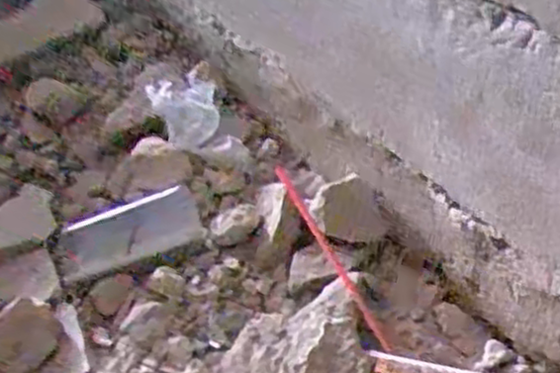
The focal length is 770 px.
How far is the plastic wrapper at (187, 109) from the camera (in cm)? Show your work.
Edge pixels: (153, 112), (220, 113)
True span ~ 7.5 cm
Span in the image = sqrt((220 - 153)**2 + (113 - 112)**2) = 67 px
Distance = focal length * true span / span in the image = 770 * 7.5 / 67 = 86.2 cm
